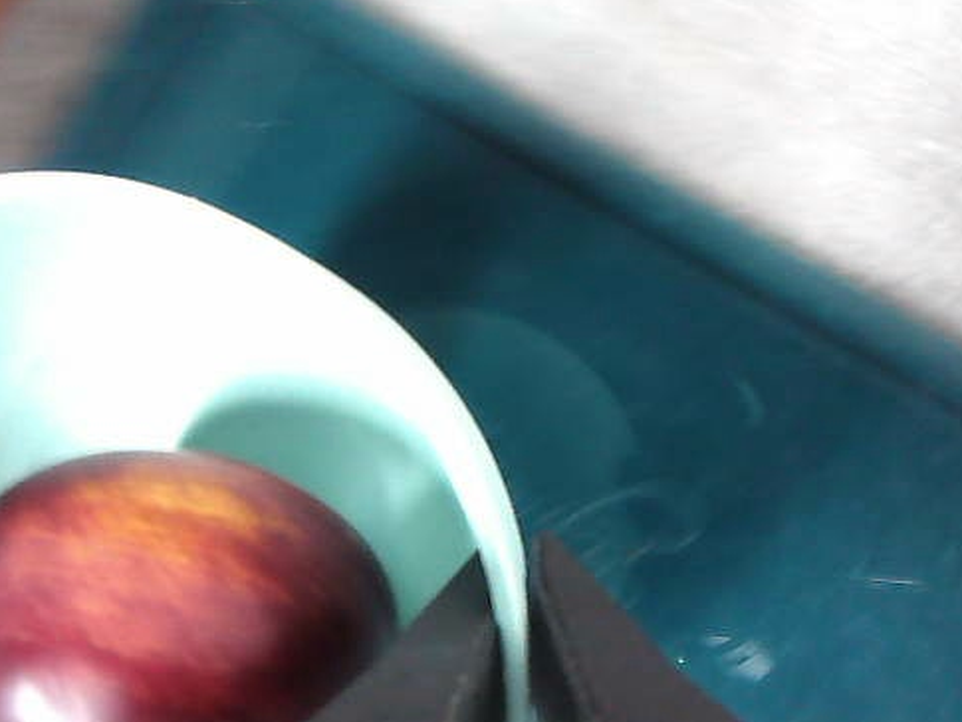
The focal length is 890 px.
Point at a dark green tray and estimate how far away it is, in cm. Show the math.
Location: (863, 532)
Edges: (541, 529), (722, 219)
Size in the image = √((722 - 541)² + (529 - 219)²) = 359 px
Actual size ≈ 7.8 cm
Depth = focal length · actual size / size in the image = 890 · 7.8 / 359 = 19.3 cm
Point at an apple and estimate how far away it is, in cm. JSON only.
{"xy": [145, 613], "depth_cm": 10.4}
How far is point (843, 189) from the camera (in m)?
0.193
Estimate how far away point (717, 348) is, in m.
0.192
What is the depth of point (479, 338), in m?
0.201
